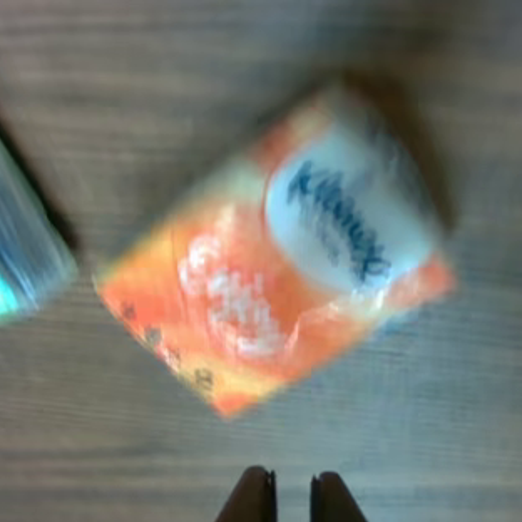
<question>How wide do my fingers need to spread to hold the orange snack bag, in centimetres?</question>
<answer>5.0 cm.</answer>
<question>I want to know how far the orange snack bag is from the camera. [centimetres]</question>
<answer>11.7 cm.</answer>
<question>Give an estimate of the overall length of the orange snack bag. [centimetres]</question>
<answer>7.5 cm.</answer>
